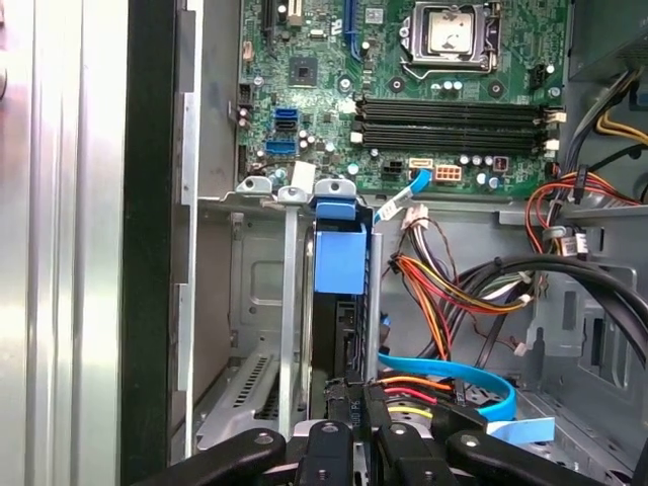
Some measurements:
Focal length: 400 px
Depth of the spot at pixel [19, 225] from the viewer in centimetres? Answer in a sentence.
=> The distance between the lens and the spot at pixel [19, 225] is 33.9 cm.
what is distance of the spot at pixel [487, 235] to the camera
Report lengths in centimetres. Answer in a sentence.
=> The estimated depth of the spot at pixel [487, 235] from the camera is 32.0 cm.
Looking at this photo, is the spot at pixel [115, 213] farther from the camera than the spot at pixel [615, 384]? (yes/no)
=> yes
